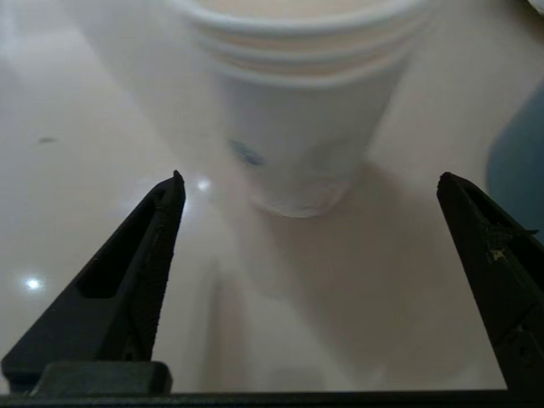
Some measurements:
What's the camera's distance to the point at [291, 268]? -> Maybe 0.161 meters.
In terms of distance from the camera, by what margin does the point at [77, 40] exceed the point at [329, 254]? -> 0.082 meters, approximately.
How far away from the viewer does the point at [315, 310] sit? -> Its depth is about 0.151 meters.
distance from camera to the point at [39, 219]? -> 0.180 meters or so.
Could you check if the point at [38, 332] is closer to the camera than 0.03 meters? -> No
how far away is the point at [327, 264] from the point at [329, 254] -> I get 0.005 meters.
